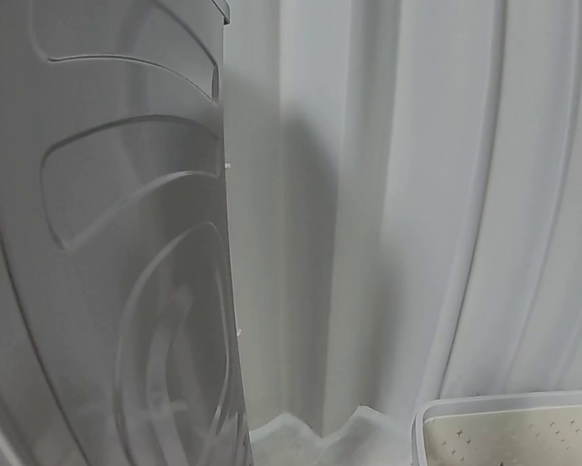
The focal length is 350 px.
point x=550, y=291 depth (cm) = 69
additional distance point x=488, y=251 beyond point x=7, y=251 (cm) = 56
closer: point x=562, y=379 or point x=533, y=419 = point x=533, y=419
